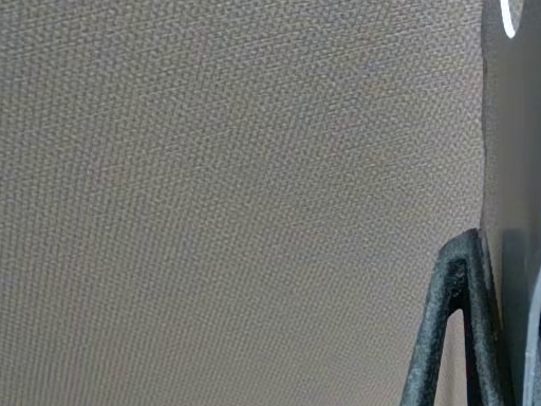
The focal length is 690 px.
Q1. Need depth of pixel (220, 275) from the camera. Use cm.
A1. 19.8cm

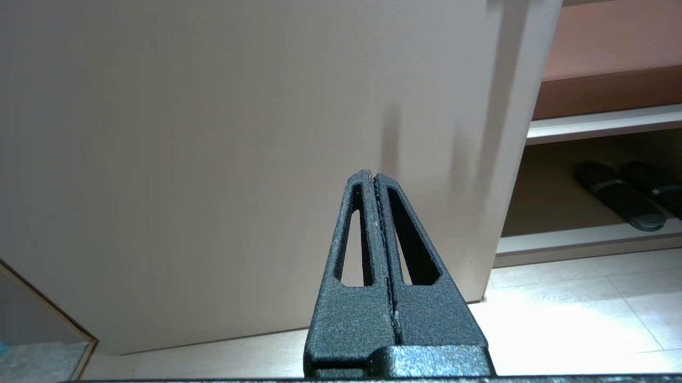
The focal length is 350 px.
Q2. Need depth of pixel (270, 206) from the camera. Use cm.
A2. 60.6cm

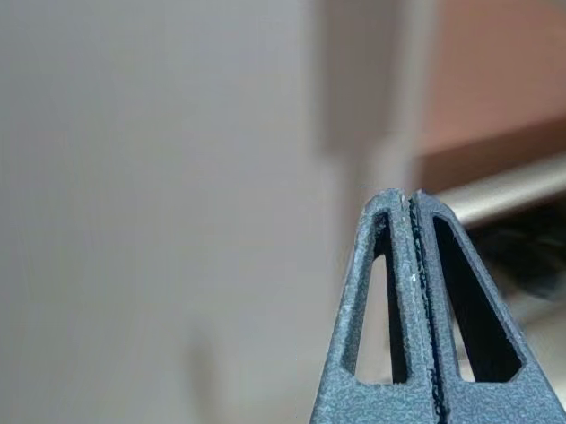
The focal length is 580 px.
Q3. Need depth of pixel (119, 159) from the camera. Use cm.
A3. 41.3cm

